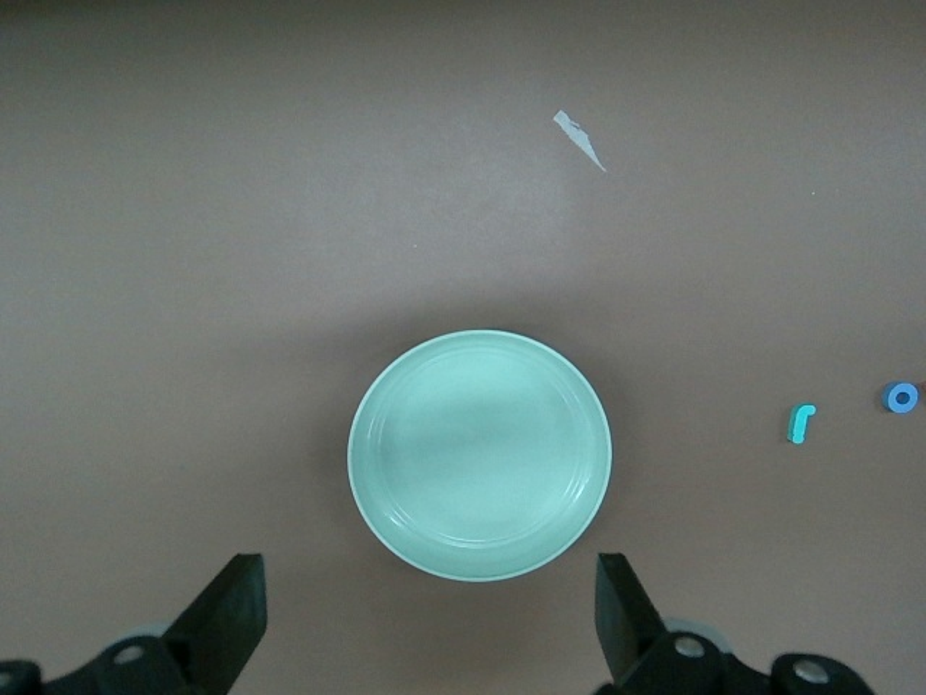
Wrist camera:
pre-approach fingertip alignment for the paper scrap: Right 3in / up 8in
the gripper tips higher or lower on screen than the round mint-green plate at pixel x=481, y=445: Lower
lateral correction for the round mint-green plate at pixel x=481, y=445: Right
